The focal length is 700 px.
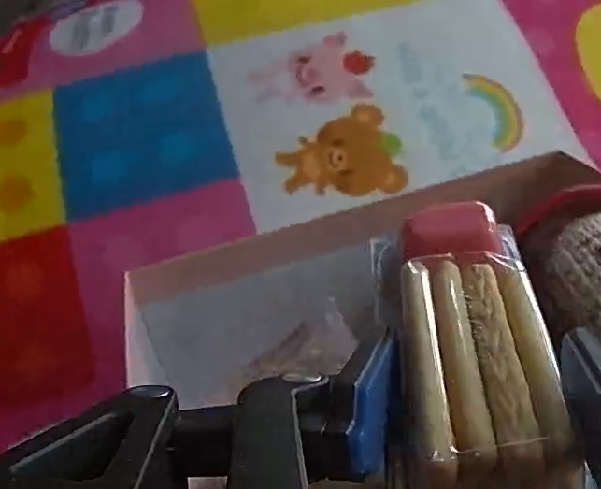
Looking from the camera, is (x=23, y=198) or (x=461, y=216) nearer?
(x=461, y=216)

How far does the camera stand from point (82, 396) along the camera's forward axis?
0.32m

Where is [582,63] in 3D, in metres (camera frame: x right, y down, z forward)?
(0.178, -0.116, 0.411)

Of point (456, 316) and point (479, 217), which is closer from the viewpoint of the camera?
point (456, 316)

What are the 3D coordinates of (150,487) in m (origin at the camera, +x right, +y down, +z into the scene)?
(-0.020, 0.030, 0.082)

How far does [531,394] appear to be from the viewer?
4.56 inches

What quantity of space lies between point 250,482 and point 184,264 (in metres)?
0.19

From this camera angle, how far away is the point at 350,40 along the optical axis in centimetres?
41.6

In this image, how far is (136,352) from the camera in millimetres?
231

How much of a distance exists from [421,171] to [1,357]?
9.68 inches

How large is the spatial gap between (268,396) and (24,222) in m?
0.30

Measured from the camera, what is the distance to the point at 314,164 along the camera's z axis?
0.38 metres

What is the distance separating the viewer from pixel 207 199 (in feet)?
1.21

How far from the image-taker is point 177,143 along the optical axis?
0.38 meters

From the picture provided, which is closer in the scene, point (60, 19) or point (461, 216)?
point (461, 216)

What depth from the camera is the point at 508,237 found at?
16.2cm

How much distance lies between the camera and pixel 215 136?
38.5cm

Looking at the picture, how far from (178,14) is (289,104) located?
0.371ft

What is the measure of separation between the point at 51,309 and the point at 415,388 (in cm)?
26.6

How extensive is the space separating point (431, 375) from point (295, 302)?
0.16m

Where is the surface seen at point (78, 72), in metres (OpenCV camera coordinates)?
(-0.141, -0.101, 0.411)

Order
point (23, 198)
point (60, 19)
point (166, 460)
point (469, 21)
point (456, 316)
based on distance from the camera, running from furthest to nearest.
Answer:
point (60, 19)
point (469, 21)
point (23, 198)
point (456, 316)
point (166, 460)

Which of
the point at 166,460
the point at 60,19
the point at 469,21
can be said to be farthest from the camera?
the point at 60,19
